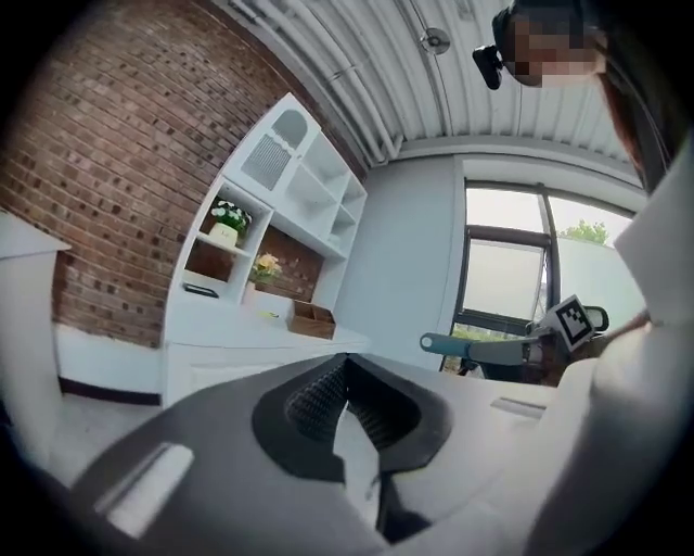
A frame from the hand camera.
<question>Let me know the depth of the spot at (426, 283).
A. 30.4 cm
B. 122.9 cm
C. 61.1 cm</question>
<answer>B</answer>
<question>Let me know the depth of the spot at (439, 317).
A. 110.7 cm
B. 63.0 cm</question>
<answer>A</answer>
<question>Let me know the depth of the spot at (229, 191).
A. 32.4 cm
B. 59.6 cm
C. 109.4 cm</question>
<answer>B</answer>
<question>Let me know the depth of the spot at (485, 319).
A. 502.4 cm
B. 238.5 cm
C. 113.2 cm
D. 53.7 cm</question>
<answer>C</answer>
